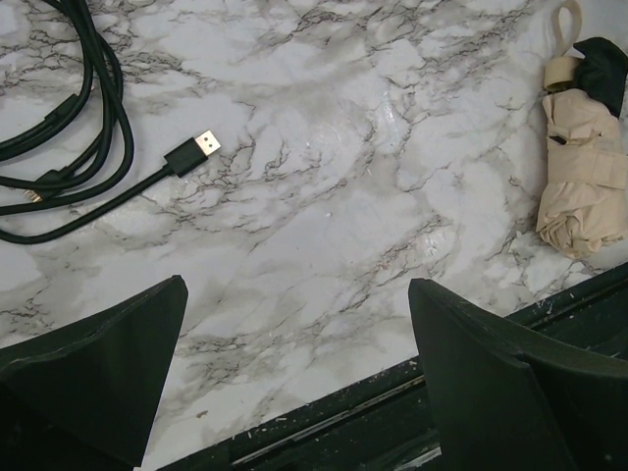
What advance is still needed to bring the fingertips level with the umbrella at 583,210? That'd be 0.14m.
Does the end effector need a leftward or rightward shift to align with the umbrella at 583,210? Right, judging by the image.
